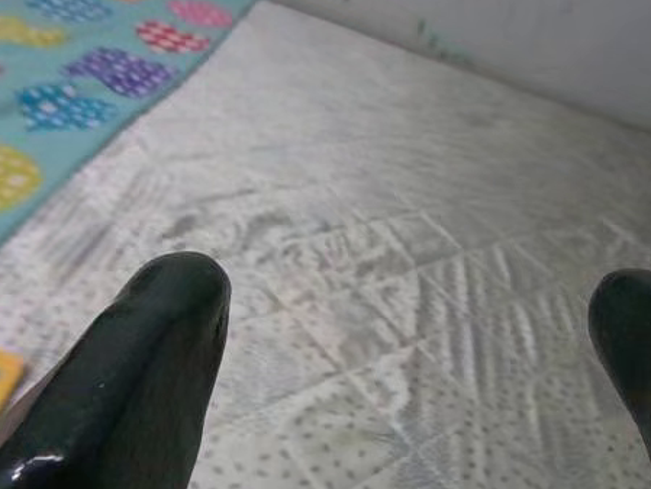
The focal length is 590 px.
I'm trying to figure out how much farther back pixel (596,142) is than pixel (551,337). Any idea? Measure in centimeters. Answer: About 58.6 cm
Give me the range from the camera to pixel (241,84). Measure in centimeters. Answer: About 100.7 cm
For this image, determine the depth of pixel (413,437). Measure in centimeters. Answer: About 53.3 cm
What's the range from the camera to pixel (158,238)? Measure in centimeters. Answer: About 65.9 cm
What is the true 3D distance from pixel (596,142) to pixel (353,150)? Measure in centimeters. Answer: About 67.2 cm
